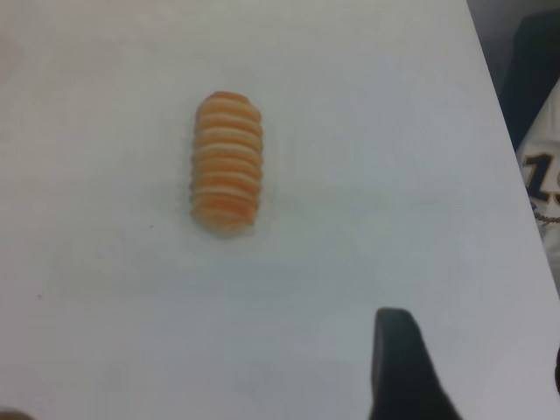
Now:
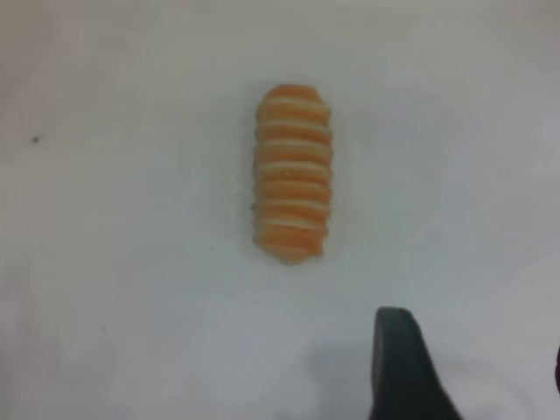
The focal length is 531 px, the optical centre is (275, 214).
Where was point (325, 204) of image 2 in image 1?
[257, 180]
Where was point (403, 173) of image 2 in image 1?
[325, 169]
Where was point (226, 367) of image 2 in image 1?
[159, 329]
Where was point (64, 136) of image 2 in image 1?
[18, 133]
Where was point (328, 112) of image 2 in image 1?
[259, 114]
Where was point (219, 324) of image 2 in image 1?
[154, 290]
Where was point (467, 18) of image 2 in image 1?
[373, 60]
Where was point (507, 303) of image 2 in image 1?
[421, 272]
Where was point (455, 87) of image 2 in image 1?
[366, 106]
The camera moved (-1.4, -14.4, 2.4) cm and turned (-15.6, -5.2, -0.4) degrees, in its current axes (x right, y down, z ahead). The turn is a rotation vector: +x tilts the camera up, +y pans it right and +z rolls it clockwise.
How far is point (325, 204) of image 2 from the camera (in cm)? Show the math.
Same point in image 1: (257, 180)
Lens distortion: small
Without the rotation = (257, 180) rotated by (15.6, 5.2, 0.4) degrees = (307, 28)
Shift in y = 28 - 204 = -176 px
Pixels from centre = 28 - 214 = -186 px
Depth = (focal length × move down - pixels from centre × move ahead) / shift = (531 × (-14.4) - (-186) × 2.4) / (-176) = (-7646.4 - (-446.4)) / (-176) = -7200 / (-176) = 40.9 cm
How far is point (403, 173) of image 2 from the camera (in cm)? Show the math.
Same point in image 1: (325, 169)
Lens distortion: small
Without the rotation = (325, 169) rotated by (15.6, 5.2, 0.4) degrees = (380, 15)
Shift in y = 15 - 173 = -158 px
Pixels from centre = 15 - 214 = -199 px
Depth = (focal length × move down - pixels from centre × move ahead) / shift = (531 × (-14.4) - (-199) × 2.4) / (-158) = (-7646.4 - (-477.6)) / (-158) = -7168.8 / (-158) = 45.4 cm
